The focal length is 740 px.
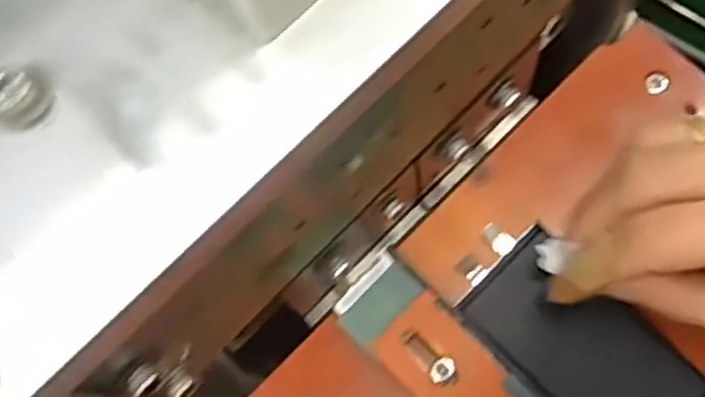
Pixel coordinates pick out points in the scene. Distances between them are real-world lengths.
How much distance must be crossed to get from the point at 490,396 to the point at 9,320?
0.155 metres

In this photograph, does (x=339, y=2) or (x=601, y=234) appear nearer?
(x=339, y=2)

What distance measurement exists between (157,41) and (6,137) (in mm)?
34

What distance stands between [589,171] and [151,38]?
17.7cm

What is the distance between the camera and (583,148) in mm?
281

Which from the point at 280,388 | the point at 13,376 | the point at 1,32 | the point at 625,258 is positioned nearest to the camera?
the point at 13,376

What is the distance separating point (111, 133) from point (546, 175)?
17.3cm

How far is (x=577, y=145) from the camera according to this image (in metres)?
0.282

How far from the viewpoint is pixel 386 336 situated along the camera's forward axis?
254 mm

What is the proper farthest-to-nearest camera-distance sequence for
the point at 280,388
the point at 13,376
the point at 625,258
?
1. the point at 280,388
2. the point at 625,258
3. the point at 13,376

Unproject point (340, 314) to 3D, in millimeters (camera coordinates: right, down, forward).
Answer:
(-3, 41, 261)

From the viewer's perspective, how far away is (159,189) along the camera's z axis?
14.9 cm

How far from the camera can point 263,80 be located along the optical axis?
0.153m

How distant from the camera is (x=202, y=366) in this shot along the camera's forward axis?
0.653ft

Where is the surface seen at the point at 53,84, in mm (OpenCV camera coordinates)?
(-57, -22, 157)

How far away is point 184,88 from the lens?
154 millimetres

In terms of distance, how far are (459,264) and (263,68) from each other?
137mm

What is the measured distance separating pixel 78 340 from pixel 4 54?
0.060 m

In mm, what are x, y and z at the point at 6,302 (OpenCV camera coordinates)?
(-63, 20, 146)

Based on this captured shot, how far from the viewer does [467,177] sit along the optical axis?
0.922 feet

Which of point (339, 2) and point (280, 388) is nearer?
point (339, 2)

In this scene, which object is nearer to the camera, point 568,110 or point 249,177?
point 249,177

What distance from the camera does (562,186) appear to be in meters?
0.275
